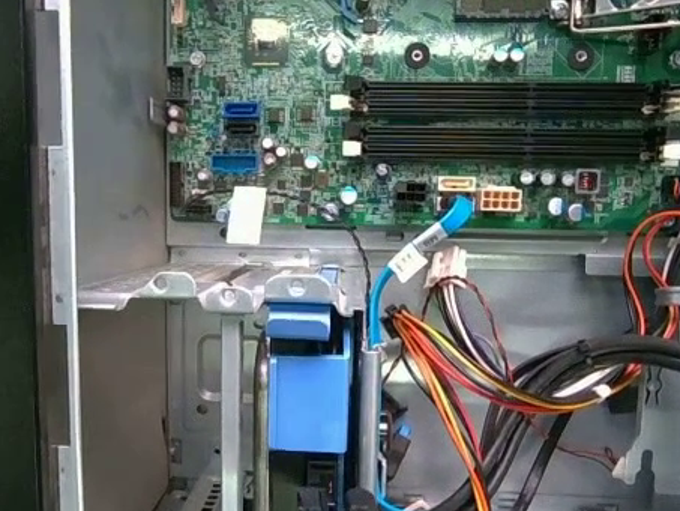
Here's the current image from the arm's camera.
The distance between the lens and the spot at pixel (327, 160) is 11.5 in.
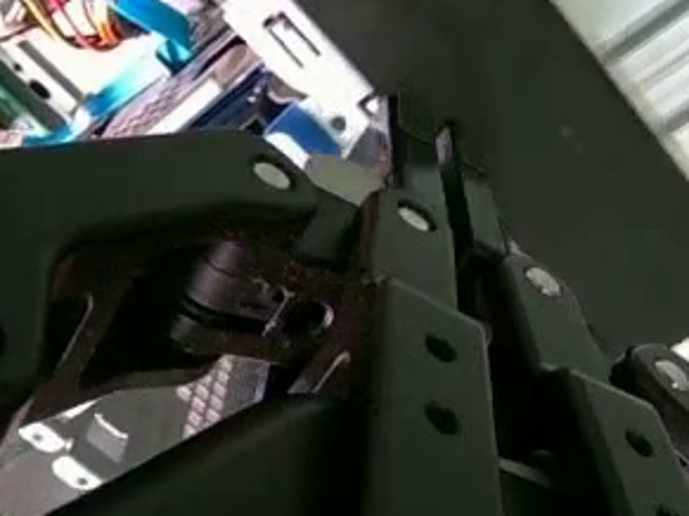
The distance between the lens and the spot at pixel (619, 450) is 3.6 in.
